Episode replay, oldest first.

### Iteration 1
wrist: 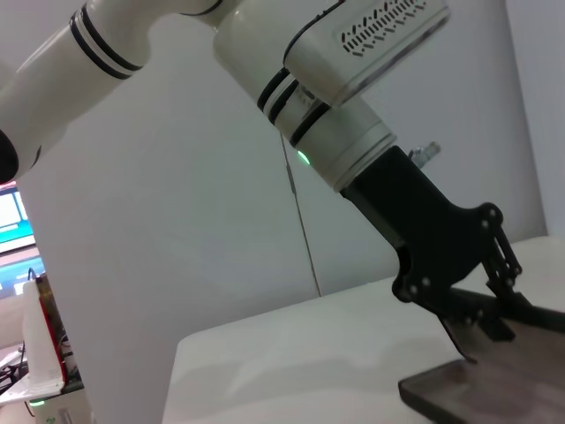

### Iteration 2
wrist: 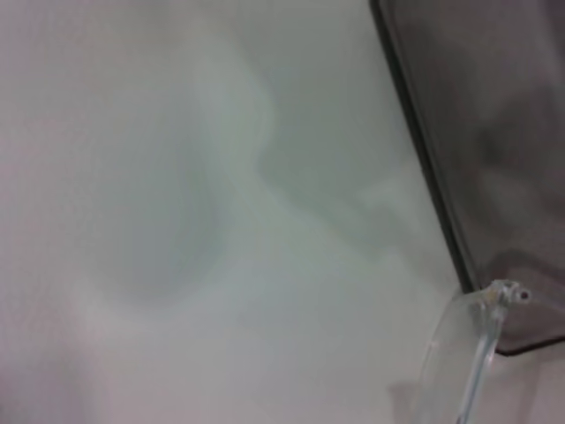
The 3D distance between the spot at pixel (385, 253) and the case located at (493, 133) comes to 2.6 inches.
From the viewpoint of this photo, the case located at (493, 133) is 8.8 inches away.
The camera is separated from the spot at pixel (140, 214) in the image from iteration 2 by 9.6 inches.
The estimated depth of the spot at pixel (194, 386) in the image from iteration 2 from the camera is 9.2 inches.
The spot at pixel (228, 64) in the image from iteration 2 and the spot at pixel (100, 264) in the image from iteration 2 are 4.2 inches apart.
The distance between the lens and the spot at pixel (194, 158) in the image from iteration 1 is 30.1 inches.
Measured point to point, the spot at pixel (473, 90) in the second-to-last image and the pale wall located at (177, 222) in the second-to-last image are 18.9 inches apart.
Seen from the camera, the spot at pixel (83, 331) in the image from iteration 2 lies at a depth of 9.5 inches.
